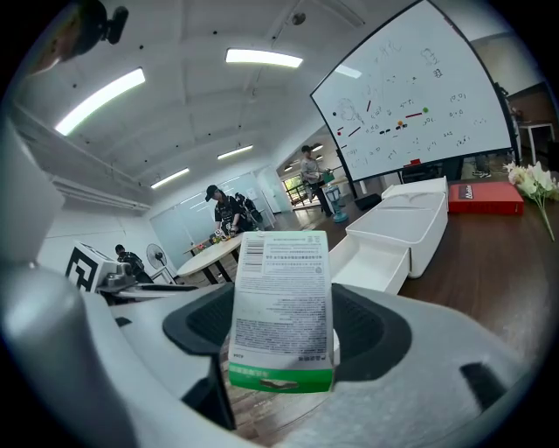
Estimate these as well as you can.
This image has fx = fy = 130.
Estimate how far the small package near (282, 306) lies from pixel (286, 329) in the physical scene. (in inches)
0.6
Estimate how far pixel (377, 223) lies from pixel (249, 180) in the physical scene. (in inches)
212.3
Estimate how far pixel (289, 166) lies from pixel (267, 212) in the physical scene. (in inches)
90.2
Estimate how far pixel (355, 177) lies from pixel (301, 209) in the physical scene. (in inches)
172.4
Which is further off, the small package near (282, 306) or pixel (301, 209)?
pixel (301, 209)
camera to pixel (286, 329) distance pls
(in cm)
7.1
